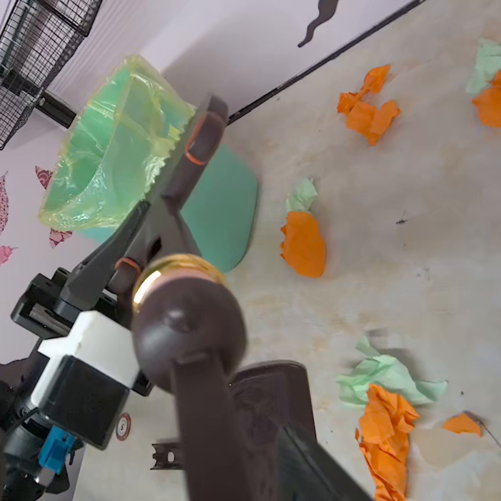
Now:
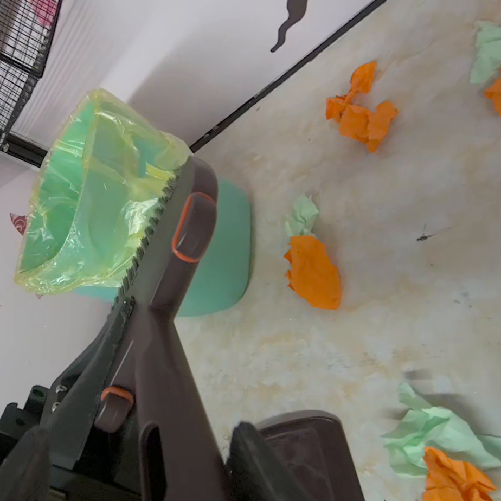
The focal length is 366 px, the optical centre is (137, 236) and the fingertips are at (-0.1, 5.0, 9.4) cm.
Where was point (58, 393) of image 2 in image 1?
[80, 267]
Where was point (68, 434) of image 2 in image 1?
[87, 288]
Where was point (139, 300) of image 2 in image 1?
[153, 201]
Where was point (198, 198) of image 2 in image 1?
[210, 115]
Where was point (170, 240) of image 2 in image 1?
[183, 146]
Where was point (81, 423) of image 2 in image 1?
[98, 282]
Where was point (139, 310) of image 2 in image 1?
[152, 206]
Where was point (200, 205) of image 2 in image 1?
[211, 119]
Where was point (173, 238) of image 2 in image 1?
[186, 144]
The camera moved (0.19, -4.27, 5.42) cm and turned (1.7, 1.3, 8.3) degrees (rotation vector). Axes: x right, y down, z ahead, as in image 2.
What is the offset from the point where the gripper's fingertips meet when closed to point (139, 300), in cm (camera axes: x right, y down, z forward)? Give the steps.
Same point in image 1: (153, 201)
Lens distortion: small, but non-square pixels can throw off triangulation
Estimated depth ≈ 18.6 cm
Right of the camera ≈ 0.1 cm
Down from the camera ≈ 3.1 cm
Offset = (right, down, depth) − fingertips = (0.1, 3.1, 18.6) − (-0.1, 5.0, 9.4) = (0.2, -1.9, 9.2) cm
Between the fingers? no
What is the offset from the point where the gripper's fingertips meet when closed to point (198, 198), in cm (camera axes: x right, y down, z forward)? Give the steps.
Same point in image 1: (210, 115)
Lens distortion: small, but non-square pixels can throw off triangulation
Estimated depth ≈ 16.6 cm
Right of the camera = (x − centre x) × depth / focal length = (198 − 137) × 16.6 / 366 = 2.8 cm
Down from the camera = (y − centre y) × depth / focal length = (198 − 236) × 16.6 / 366 = -1.7 cm
Offset = (right, down, depth) − fingertips = (2.8, -1.7, 16.6) − (-0.1, 5.0, 9.4) = (2.9, -6.7, 7.2) cm
Between the fingers? no
